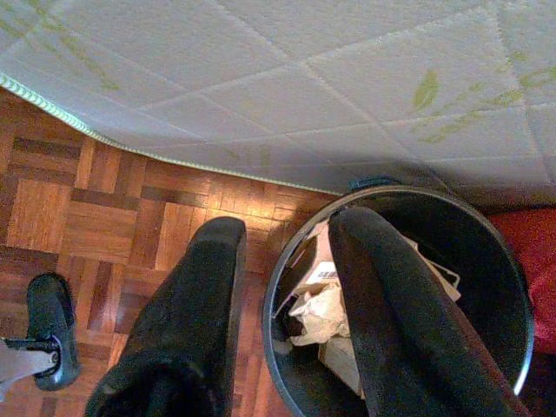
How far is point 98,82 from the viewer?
0.299m

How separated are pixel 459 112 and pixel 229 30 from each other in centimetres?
16.4

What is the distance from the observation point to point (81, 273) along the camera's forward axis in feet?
2.107

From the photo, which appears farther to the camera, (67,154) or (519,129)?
(67,154)

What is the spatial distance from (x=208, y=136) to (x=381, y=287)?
1.202 feet

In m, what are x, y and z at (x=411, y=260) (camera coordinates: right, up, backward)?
(0.027, -0.011, -0.070)

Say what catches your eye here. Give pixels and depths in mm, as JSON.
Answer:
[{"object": "parquet floor", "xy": [105, 200], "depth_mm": 644}, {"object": "quilted mattress", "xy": [287, 78], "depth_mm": 230}]

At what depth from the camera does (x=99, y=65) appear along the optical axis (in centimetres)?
26.2

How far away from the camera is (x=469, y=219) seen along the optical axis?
15.59 inches

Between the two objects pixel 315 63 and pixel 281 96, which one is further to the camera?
pixel 281 96

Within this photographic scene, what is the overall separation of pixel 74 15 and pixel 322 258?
14.49 inches

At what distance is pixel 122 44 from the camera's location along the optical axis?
0.728 feet

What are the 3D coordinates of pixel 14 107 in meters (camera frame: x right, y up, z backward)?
(-0.477, 0.183, -0.635)

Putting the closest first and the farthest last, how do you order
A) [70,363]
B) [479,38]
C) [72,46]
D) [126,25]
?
1. [479,38]
2. [126,25]
3. [72,46]
4. [70,363]

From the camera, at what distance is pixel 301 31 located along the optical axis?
6.95 inches

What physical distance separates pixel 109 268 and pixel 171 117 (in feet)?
1.328

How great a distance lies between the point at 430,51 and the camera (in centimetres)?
17.8

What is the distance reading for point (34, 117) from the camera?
25.08 inches
